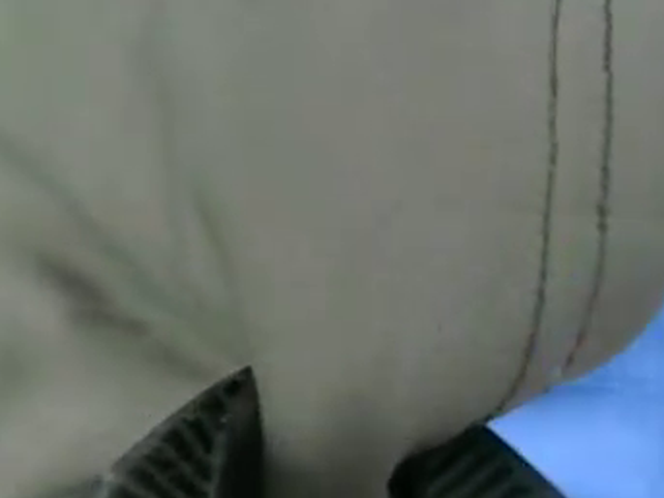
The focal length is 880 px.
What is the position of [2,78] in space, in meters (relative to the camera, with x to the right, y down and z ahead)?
(-0.069, -0.036, 0.192)

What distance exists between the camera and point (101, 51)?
7.30 inches

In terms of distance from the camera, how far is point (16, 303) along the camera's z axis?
0.194 m

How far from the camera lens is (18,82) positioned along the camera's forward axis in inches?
7.55

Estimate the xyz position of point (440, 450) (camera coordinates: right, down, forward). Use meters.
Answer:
(0.015, 0.027, 0.117)

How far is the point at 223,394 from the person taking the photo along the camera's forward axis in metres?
0.127

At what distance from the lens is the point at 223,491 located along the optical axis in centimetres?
10.7

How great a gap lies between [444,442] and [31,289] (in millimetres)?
110

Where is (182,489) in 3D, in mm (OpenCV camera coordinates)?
(-18, 29, 105)

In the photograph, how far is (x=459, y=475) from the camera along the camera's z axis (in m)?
0.108

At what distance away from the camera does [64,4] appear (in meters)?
0.187

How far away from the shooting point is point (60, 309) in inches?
7.59

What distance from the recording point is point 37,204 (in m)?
0.194

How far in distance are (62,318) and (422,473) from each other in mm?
108
